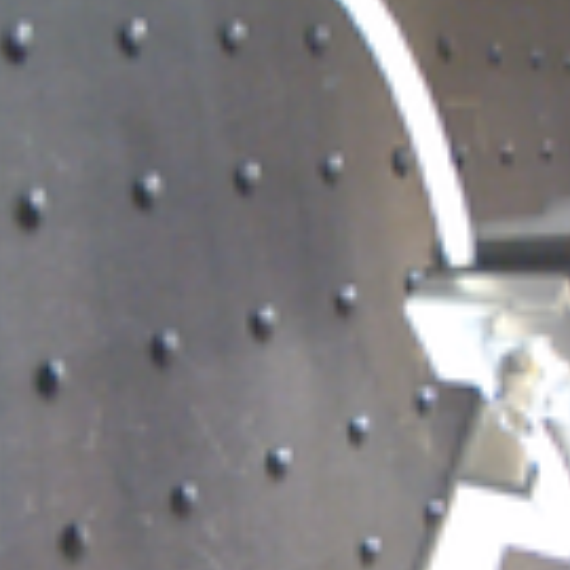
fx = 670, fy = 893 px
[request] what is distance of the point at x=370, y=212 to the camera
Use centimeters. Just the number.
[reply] 17.2
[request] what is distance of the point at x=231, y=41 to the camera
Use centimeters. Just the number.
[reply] 15.0
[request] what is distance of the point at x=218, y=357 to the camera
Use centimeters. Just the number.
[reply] 14.5
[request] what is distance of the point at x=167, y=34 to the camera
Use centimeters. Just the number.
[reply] 14.0
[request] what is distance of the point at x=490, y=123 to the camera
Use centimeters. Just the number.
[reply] 20.3
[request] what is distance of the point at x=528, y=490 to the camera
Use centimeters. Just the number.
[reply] 16.6
